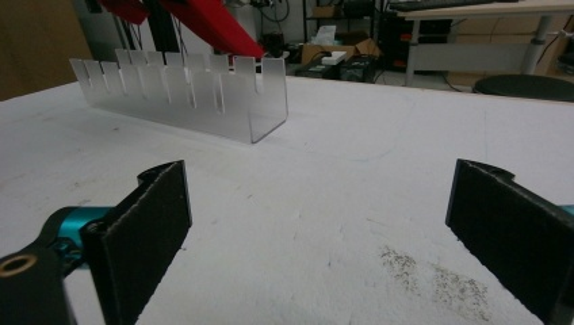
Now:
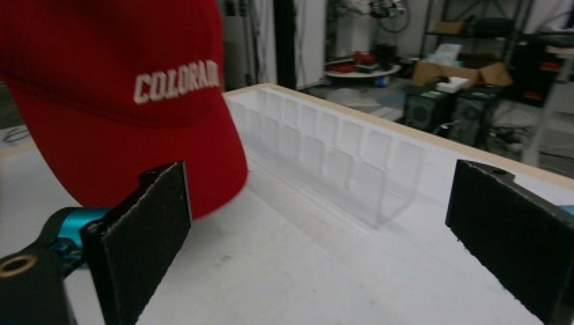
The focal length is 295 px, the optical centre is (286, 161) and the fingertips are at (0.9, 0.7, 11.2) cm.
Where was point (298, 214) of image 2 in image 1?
[172, 150]
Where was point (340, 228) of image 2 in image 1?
[217, 151]
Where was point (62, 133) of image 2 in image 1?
out of view
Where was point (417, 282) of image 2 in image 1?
[294, 172]
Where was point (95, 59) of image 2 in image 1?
out of view
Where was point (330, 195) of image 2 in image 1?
[205, 127]
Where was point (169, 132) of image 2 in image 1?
out of view
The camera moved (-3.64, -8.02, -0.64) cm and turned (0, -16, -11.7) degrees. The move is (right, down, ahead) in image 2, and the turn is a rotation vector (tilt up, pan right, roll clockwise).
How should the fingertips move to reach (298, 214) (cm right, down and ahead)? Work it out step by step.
Match in image 1: (172, 150)
Lens distortion: small
Without the rotation = (172, 150) rotated by (0, 16, 11.7) degrees = (263, 137)
Shift in y = 137 - 214 = -77 px
Pixels from centre = 137 - 161 = -24 px
Depth = (focal length × move down - pixels from centre × move ahead) / shift = (295 × (-8.02) - (-24) × (-0.64)) / (-77) = (-2365.9 - 15.36) / (-77) = -2381.26 / (-77) = 30.9 cm
Right of the camera = (x - centre x) × depth / focal length = (298 - 286) × 30.9 / 295 = 1.3 cm
Down from the camera = (y - centre y) × depth / focal length = (214 - 161) × 30.9 / 295 = 5.6 cm
From the fingertips = (right, down, depth) - fingertips = (1.3, 5.6, 30.9) - (0.9, 0.7, 11.2) = (0.4, 4.9, 19.7) cm
Between the fingers? no
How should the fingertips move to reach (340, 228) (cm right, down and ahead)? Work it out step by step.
Match in image 1: (217, 151)
Lens distortion: small
Without the rotation = (217, 151) rotated by (0, 16, 11.7) degrees = (303, 146)
Shift in y = 146 - 228 = -82 px
Pixels from centre = 146 - 161 = -15 px
Depth = (focal length × move down - pixels from centre × move ahead) / shift = (295 × (-8.02) - (-15) × (-0.64)) / (-82) = (-2365.9 - 9.6) / (-82) = -2375.5 / (-82) = 29.0 cm
Right of the camera = (x - centre x) × depth / focal length = (340 - 286) × 29.0 / 295 = 5.3 cm
Down from the camera = (y - centre y) × depth / focal length = (228 - 161) × 29.0 / 295 = 6.6 cm
From the fingertips = (right, down, depth) - fingertips = (5.3, 6.6, 29.0) - (0.9, 0.7, 11.2) = (4.4, 5.9, 17.8) cm
Between the fingers? no
